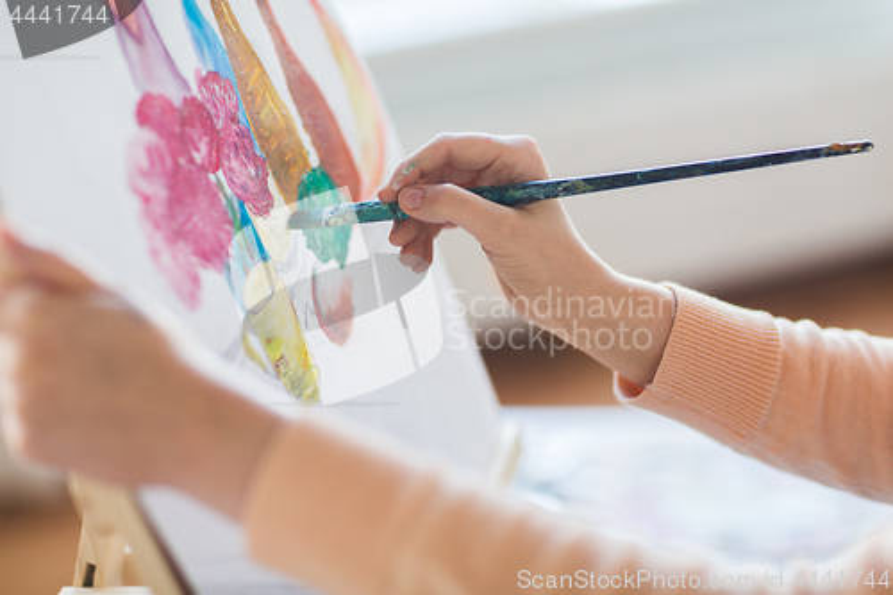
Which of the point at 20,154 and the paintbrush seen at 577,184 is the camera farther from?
the paintbrush seen at 577,184
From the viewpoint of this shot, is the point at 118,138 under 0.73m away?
yes
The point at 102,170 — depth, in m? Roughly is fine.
0.38m
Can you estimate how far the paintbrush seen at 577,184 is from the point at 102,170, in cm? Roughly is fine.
20cm
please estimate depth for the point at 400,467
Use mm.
334mm
